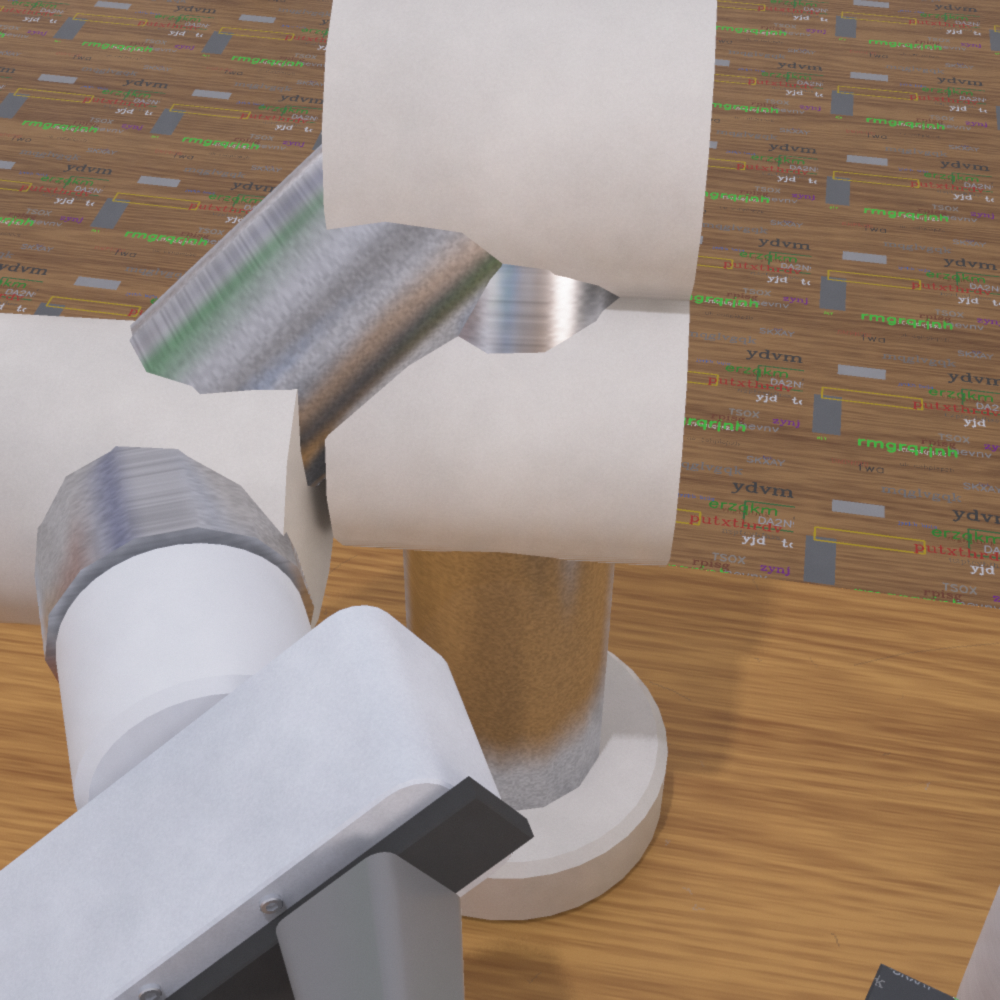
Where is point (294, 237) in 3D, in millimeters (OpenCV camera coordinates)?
(-56, -71, 441)

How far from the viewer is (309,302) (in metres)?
0.438

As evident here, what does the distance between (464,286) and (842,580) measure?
3.940 feet

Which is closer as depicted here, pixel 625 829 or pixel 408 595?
pixel 408 595

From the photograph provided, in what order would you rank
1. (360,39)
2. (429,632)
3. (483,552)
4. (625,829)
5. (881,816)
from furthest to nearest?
1. (881,816)
2. (625,829)
3. (429,632)
4. (483,552)
5. (360,39)

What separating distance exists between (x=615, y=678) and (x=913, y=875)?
0.133 metres

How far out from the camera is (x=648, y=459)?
453 millimetres

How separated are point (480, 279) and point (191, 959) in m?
0.197

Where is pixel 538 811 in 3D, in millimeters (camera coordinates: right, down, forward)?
(14, 113, 585)

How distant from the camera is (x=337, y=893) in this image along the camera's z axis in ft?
1.075

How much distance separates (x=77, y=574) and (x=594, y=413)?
5.76 inches

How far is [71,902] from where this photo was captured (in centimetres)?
36.5

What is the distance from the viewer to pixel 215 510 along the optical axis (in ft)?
1.384

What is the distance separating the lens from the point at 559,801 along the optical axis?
0.588m

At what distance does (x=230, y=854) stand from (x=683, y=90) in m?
0.220

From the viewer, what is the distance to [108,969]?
346mm

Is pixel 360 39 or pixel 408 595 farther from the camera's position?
pixel 408 595

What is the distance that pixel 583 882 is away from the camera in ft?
1.912

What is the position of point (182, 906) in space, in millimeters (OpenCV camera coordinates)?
(-67, 86, 344)

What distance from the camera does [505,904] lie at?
22.86 inches

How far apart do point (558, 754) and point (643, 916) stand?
0.075 metres

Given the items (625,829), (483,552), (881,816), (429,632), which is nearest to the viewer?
(483,552)

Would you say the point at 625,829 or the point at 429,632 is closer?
the point at 429,632
